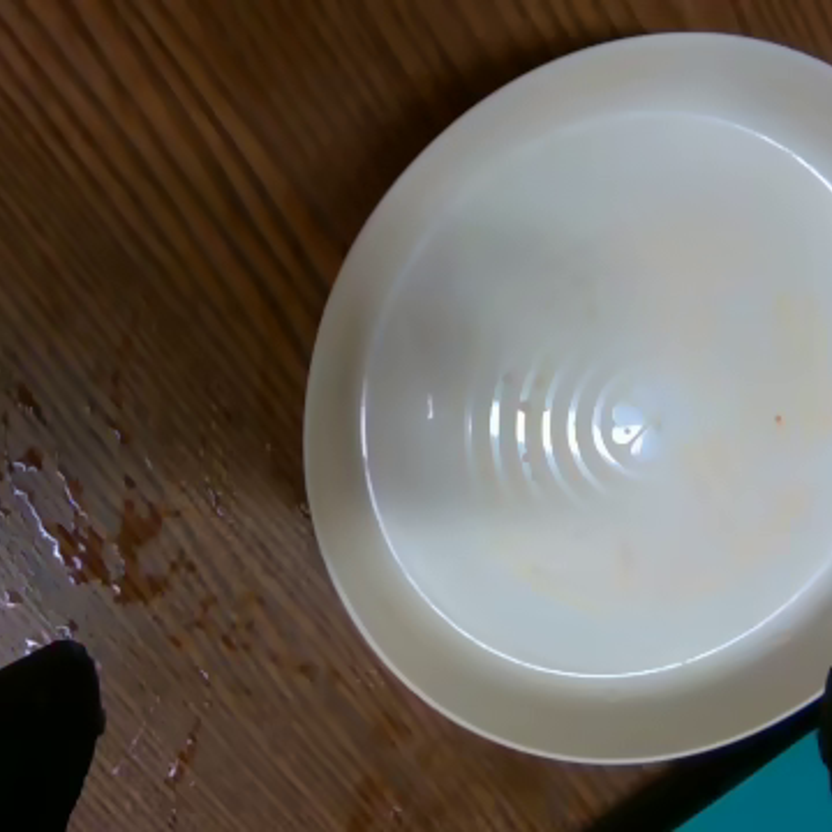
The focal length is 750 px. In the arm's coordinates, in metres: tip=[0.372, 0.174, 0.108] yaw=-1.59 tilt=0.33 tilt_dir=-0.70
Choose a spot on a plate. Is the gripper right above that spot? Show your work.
Plate: at (643, 394)
Where the gripper would land: (371, 459)
Offset right in the image ≈ 0.078 m
Offset up in the image ≈ 0.016 m
Image right, in the arm's axes = (cos(yaw), sin(yaw)) = (cos(-1.59), sin(-1.59)) = (-0.019, -1.000)
Image up, in the arm's axes = (-sin(yaw), cos(yaw)) = (1.000, -0.019)
Move = offset right × image right + offset up × image up = 0.078 × (-0.019, -1.000) + 0.016 × (1.000, -0.019) = (0.015, -0.078) m
New position = tip + move = (0.372, 0.174) + (0.015, -0.078) = (0.387, 0.096) m
Distance to move = √(0.015² + (-0.078)²) = 0.079 m
Lined up (within 0.02 m)? 0.079 ≥ 0.02, so no
